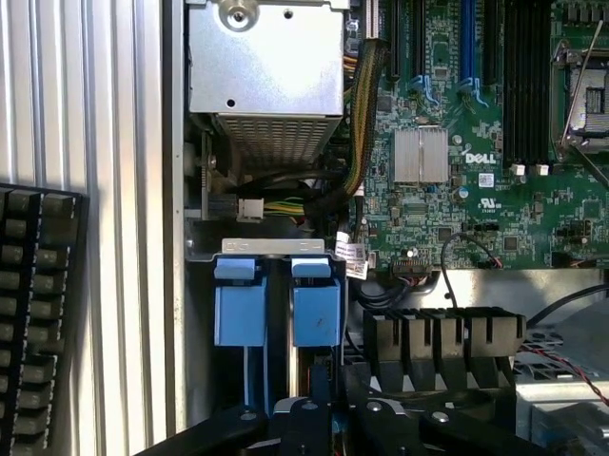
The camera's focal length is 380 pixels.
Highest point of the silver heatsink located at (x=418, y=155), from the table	0.025 m
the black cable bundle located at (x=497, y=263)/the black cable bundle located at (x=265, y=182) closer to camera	the black cable bundle located at (x=265, y=182)
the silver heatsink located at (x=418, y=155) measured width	0.045 m
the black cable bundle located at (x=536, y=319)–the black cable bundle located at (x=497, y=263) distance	0.051 m
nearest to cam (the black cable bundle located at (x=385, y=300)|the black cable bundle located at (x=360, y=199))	the black cable bundle located at (x=360, y=199)
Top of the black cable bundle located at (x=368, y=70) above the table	0.098 m
